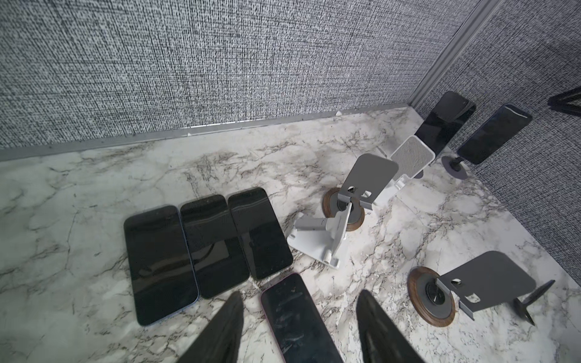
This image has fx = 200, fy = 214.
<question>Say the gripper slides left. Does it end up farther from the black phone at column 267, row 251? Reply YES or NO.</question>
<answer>NO</answer>
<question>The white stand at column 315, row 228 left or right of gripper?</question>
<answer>right</answer>
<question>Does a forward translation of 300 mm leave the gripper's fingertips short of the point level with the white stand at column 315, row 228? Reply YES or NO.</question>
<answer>NO</answer>
